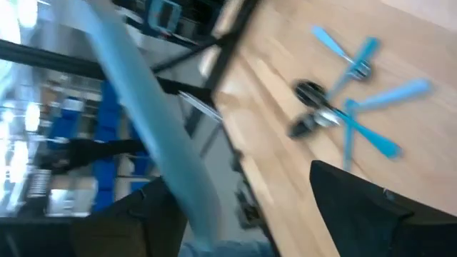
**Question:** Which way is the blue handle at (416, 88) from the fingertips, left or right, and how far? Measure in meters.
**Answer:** For the blue handle at (416, 88): 0.217 meters to the right.

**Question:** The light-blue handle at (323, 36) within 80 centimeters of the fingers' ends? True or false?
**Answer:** True.

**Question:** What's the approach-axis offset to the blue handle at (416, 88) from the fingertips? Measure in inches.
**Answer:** I'd say 7.3 inches.

